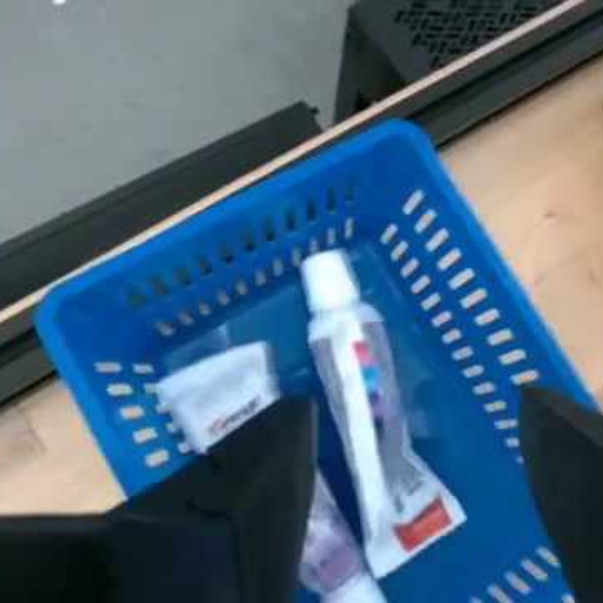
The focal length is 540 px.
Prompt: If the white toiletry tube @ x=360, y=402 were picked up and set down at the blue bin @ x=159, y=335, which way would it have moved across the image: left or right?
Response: left

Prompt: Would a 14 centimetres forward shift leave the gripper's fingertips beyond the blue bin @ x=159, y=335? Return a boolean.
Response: True

